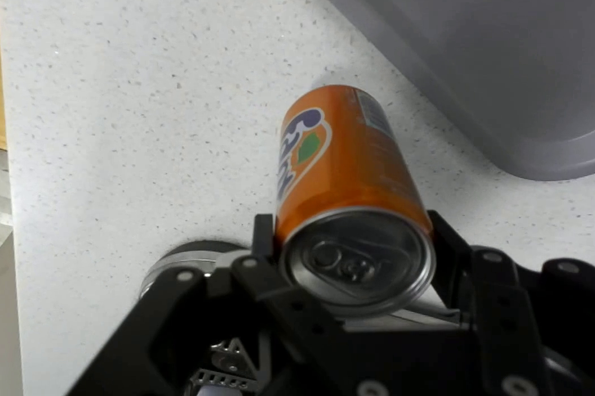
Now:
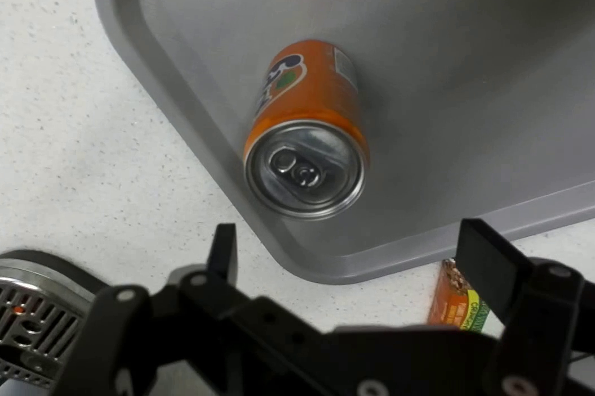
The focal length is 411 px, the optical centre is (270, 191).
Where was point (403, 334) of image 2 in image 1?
on the gripper
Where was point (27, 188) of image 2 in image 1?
[177, 167]
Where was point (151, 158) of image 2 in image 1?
[309, 79]
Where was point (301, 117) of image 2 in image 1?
moved
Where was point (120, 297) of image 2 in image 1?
on the gripper
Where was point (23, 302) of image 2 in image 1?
hidden
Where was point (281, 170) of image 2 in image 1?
moved
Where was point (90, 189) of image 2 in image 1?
[243, 147]
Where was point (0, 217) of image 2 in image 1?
[157, 212]
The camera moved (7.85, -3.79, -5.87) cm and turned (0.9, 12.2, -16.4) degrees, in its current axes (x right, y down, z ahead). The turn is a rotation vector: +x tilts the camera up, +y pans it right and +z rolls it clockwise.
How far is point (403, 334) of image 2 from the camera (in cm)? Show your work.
Same point in image 1: it moves with the camera, so can't triangulate
Estimated depth ≈ 9.2 cm
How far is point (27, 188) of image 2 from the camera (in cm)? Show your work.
Same point in image 1: (177, 167)
Lens distortion: small
Corrected for the turn = (177, 167) rotated by (-0.9, -12.2, 16.4) degrees = (91, 132)
Shift in x = 91 − 27 = 64 px
Pixels from centre = 91 − 270 = -179 px
Depth = (focal length × move right − pixels from centre × move ahead) ÷ shift = (411 × 7.85 − (-179) × (-5.87)) ÷ 64 = (3226.35 − 1050.73) ÷ 64 = 2175.62 ÷ 64 = 34.0 cm
